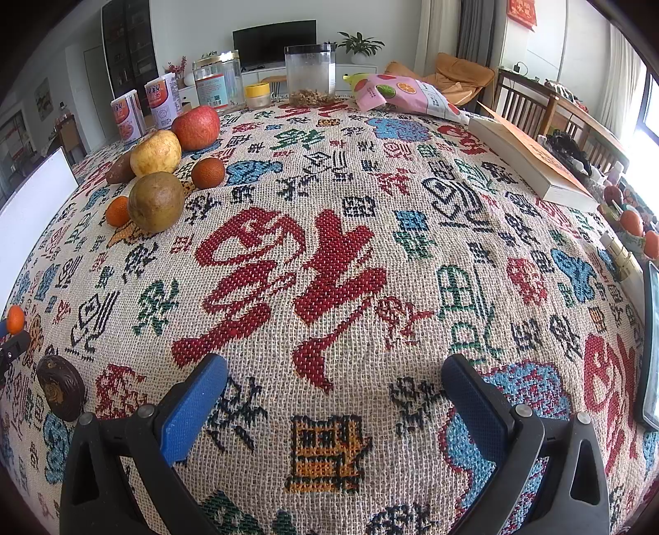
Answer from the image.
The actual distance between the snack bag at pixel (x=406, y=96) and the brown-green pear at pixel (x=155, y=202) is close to 362 mm.
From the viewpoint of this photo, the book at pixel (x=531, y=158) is 208 mm away.
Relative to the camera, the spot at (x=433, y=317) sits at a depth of 122 mm.
